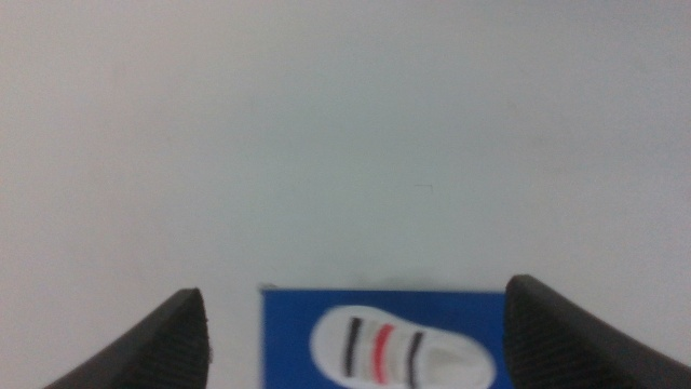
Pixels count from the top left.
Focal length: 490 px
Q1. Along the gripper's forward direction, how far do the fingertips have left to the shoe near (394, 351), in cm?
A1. about 18.7 cm

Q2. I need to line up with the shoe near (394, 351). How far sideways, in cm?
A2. right by 3.2 cm

